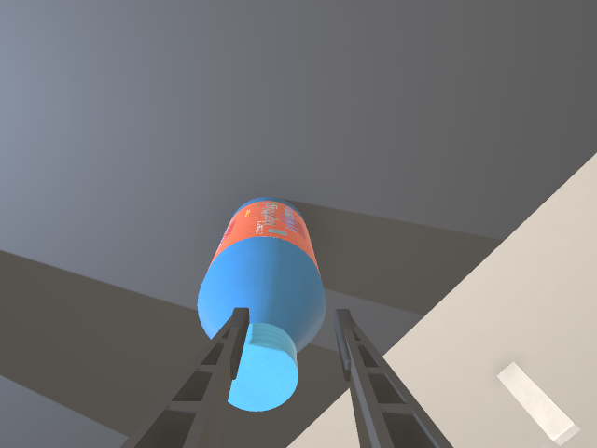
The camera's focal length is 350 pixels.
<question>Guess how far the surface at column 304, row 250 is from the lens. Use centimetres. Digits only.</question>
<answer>18.7</answer>
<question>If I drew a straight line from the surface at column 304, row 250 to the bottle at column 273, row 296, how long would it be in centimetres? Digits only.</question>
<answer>4.4</answer>
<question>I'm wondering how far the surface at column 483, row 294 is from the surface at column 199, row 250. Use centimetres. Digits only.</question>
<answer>136.6</answer>
